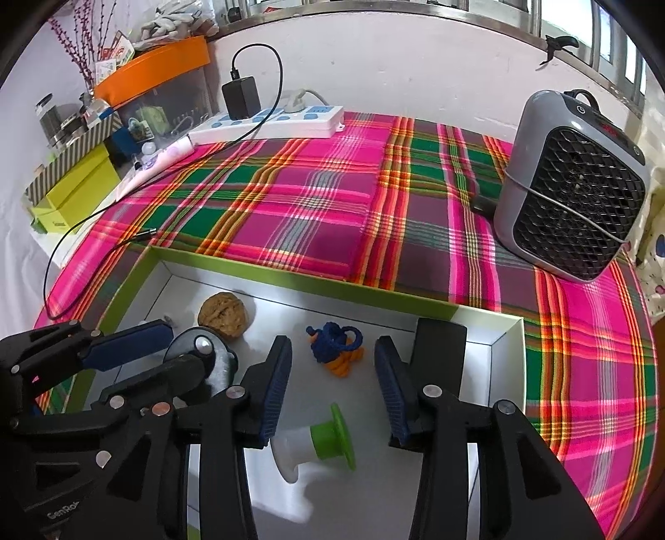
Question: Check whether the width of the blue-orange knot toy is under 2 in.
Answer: yes

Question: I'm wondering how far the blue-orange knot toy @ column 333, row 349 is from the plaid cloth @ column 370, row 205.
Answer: about 5.2 in

